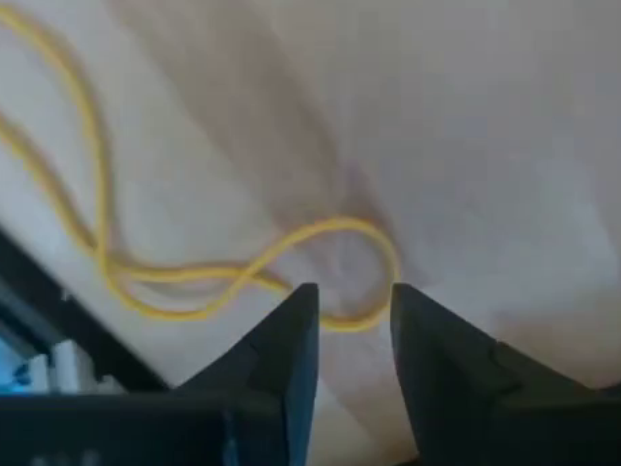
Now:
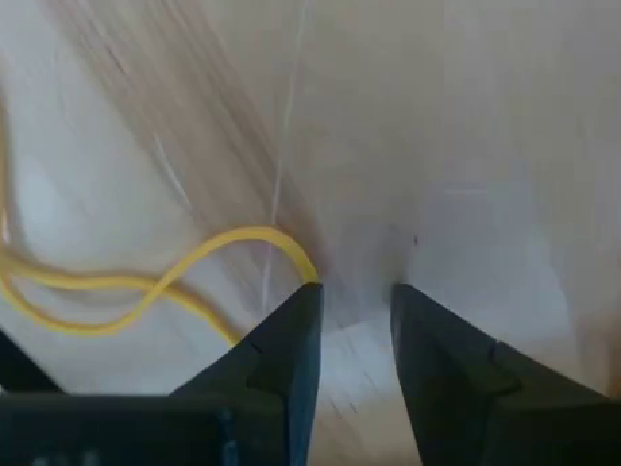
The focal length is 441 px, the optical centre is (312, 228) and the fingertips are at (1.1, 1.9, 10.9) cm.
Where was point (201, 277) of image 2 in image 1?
[284, 265]
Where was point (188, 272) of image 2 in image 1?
[273, 261]
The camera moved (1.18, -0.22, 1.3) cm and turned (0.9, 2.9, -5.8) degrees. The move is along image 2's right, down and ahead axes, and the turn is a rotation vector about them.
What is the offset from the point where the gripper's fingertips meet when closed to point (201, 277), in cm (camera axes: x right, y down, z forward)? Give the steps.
Same point in image 1: (284, 265)
Lens distortion: small
Without the rotation = (284, 265) rotated by (-0.9, -2.9, 5.8) degrees = (258, 268)
Disparity in x = 258 − 201 = 57 px
Pixels from centre = 258 − 312 = -54 px
Depth = (focal length × move right − pixels from centre × move ahead) / disparity = (441 × 1.18 − (-54) × 1.3) / 57 = (520.38 − (-70.2)) / 57 = 590.58 / 57 = 10.4 cm
Right of the camera = (x − centre x) × depth / focal length = (201 − 312) × 10.4 / 441 = -2.6 cm
Down from the camera = (y − centre y) × depth / focal length = (277 − 228) × 10.4 / 441 = 1.2 cm
Offset = (right, down, depth) − fingertips = (-2.6, 1.2, 10.4) − (1.1, 1.9, 10.9) = (-3.7, -0.7, -0.5) cm
Between the fingers? maybe
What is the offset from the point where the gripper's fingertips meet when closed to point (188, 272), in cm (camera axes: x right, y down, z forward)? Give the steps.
Same point in image 1: (273, 261)
Lens distortion: small
Without the rotation = (273, 261) rotated by (-0.9, -2.9, 5.8) degrees = (247, 263)
Disparity in x = 247 − 188 = 59 px
Pixels from centre = 247 − 312 = -65 px
Depth = (focal length × move right − pixels from centre × move ahead) / disparity = (441 × 1.18 − (-65) × 1.3) / 59 = (520.38 − (-84.5)) / 59 = 604.88 / 59 = 10.3 cm
Right of the camera = (x − centre x) × depth / focal length = (188 − 312) × 10.3 / 441 = -2.9 cm
Down from the camera = (y − centre y) × depth / focal length = (272 − 228) × 10.3 / 441 = 1.0 cm
Offset = (right, down, depth) − fingertips = (-2.9, 1.0, 10.3) − (1.1, 1.9, 10.9) = (-4.0, -0.9, -0.6) cm
Between the fingers? maybe
